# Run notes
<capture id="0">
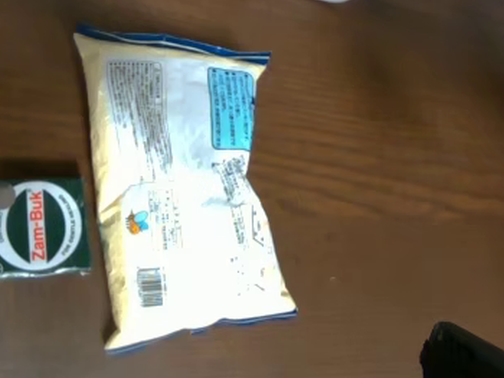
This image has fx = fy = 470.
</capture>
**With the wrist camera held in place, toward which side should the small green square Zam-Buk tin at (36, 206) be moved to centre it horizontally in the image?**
right

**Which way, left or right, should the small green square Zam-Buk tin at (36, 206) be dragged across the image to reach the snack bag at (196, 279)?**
right

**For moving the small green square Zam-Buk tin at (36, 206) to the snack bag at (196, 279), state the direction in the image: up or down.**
down

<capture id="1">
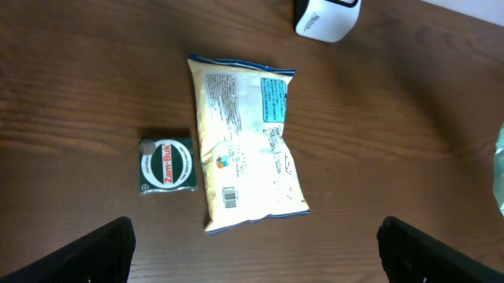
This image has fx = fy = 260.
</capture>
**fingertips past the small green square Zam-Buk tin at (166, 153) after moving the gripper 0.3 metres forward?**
yes

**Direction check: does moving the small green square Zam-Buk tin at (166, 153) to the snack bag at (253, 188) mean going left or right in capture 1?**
right

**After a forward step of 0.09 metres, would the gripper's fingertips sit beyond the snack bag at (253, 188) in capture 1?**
no

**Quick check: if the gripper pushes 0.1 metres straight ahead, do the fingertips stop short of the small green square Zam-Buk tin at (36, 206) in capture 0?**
yes

